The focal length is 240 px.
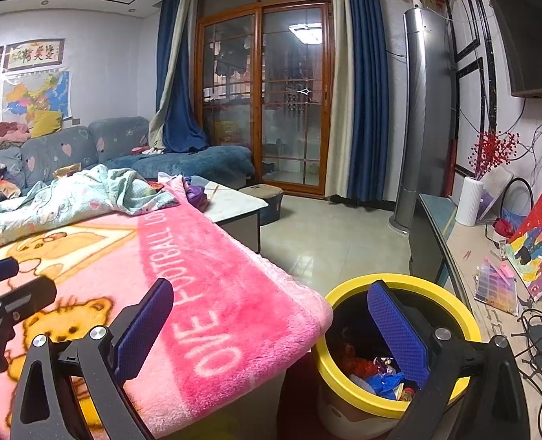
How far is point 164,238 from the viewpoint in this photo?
435 mm

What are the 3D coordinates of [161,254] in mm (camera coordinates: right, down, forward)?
(-189, 60, 384)

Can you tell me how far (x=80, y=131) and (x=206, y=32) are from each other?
1963mm

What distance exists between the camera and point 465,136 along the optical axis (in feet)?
4.021

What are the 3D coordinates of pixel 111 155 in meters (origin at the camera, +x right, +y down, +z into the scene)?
(-1.918, -0.769, 2.357)

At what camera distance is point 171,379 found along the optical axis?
17.4 cm

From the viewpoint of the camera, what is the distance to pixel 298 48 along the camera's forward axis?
206.1 cm

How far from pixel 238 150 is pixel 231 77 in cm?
98.8

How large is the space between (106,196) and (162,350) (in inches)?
20.41

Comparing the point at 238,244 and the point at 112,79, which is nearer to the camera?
the point at 238,244

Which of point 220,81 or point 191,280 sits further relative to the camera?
point 220,81

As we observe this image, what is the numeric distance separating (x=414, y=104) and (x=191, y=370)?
6.272 feet

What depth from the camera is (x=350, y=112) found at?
1796 millimetres

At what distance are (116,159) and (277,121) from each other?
1.843 m

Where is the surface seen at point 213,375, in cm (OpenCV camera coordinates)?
(-5.3, 14.3, 18.5)

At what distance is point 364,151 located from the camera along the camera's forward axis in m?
1.867

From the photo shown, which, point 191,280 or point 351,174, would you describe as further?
point 351,174

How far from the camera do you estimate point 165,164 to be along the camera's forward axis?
6.105 feet

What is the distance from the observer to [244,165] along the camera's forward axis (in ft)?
7.912

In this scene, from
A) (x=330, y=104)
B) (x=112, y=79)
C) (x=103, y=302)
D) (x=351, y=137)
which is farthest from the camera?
(x=112, y=79)

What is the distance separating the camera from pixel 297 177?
2.638m

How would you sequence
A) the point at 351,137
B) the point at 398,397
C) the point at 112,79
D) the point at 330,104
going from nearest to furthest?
the point at 398,397 → the point at 351,137 → the point at 330,104 → the point at 112,79

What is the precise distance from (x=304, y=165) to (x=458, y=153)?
158.8 centimetres
